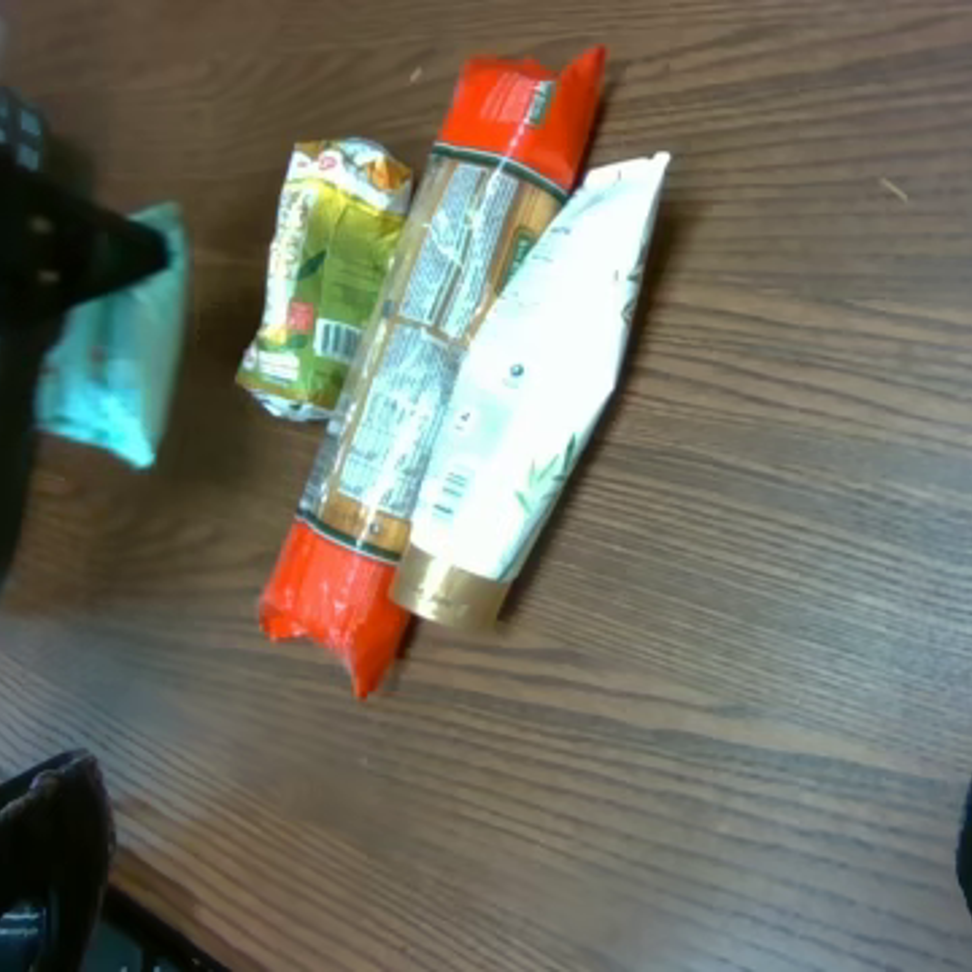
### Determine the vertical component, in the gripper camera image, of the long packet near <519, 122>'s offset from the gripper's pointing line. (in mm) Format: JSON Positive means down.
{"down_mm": -55}

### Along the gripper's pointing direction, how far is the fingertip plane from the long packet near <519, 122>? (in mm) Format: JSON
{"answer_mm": 344}

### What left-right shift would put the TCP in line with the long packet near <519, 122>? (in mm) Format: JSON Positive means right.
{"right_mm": -8}

